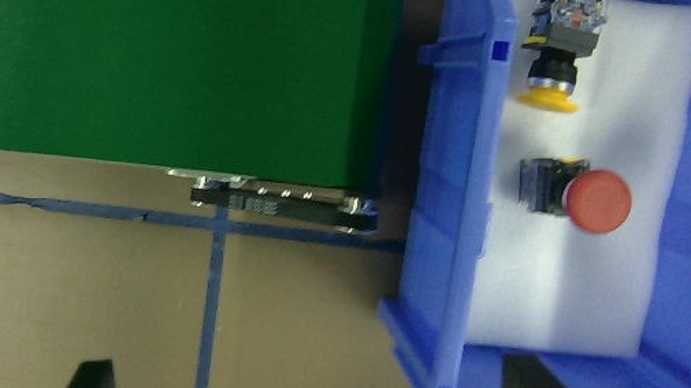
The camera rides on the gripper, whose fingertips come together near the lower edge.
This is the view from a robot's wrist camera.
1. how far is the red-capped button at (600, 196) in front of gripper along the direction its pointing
20.9 centimeters or so.
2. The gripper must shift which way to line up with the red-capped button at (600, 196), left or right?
Right!
